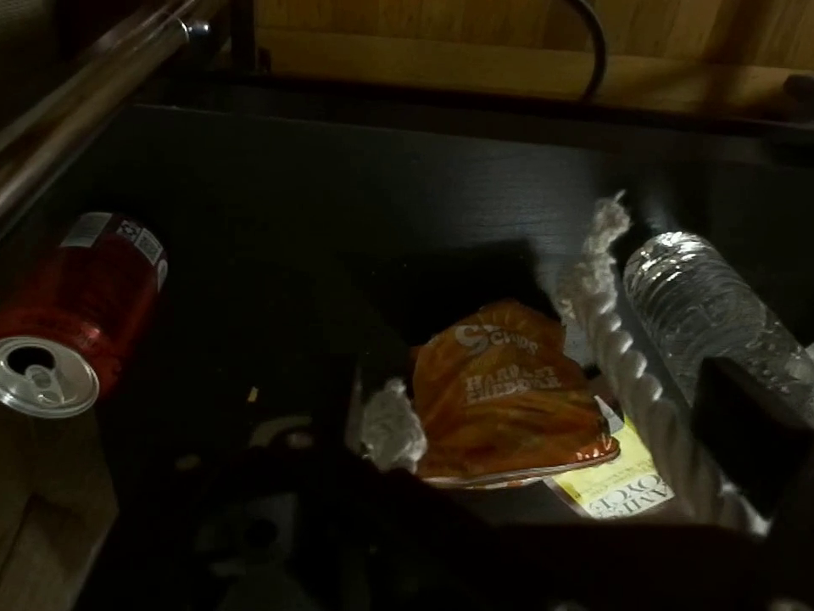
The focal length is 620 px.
Could you tell me the width of the red can in metres?
0.064
What distance separates the orange chip bag at (506, 400) from the black table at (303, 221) in metres?
0.170
What is the true length of the red can, not its size in pixels in metres?
0.124
